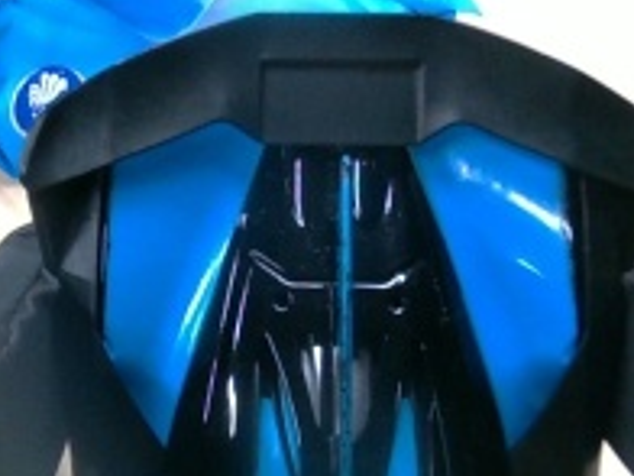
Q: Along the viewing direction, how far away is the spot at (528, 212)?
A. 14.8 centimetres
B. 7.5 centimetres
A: B
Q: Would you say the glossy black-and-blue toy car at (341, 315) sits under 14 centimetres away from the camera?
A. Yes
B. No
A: A
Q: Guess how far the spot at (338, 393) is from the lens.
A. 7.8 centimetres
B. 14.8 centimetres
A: A
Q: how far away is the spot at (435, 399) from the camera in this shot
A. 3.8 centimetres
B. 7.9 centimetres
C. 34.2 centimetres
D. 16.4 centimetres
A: B
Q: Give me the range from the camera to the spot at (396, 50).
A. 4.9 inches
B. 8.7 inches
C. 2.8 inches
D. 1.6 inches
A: C
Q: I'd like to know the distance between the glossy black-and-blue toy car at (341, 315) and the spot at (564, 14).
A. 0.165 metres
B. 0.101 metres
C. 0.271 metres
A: C
